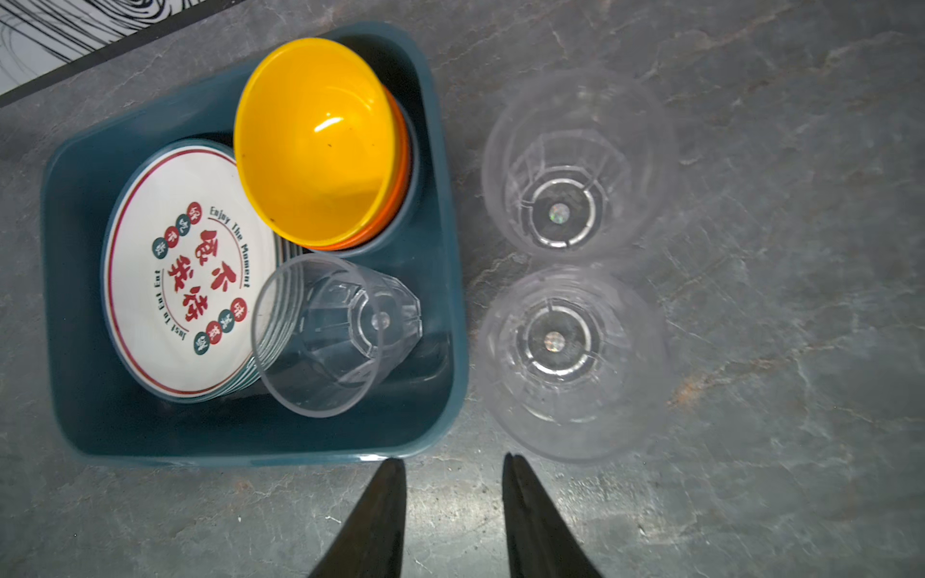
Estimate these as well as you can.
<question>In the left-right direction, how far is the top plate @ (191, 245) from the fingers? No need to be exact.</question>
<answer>left 226 mm</answer>
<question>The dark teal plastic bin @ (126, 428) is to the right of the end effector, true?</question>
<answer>no</answer>
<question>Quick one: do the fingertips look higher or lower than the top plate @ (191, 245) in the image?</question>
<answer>lower</answer>
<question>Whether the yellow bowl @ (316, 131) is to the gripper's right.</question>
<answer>no</answer>
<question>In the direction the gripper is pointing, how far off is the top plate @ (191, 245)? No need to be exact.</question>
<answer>211 mm</answer>
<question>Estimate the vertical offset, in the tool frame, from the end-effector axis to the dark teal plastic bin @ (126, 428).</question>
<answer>down 142 mm</answer>
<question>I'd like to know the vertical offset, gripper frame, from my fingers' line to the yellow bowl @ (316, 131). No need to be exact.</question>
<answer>up 76 mm</answer>
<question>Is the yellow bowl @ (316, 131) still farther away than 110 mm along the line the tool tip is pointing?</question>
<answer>yes</answer>
